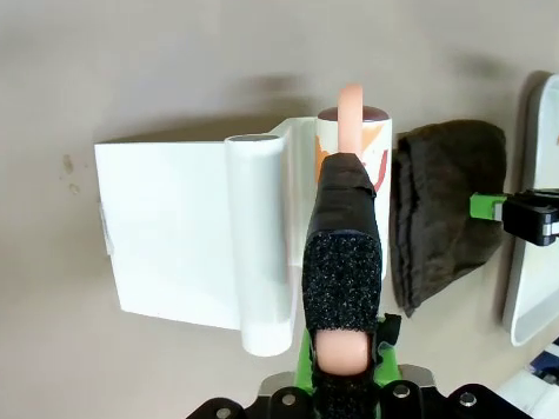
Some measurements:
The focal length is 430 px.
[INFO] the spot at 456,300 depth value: 0.43 m
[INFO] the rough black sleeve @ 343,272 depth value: 0.10 m
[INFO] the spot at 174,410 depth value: 0.29 m
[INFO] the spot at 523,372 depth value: 0.77 m
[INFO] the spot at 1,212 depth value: 0.20 m
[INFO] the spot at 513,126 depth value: 0.42 m
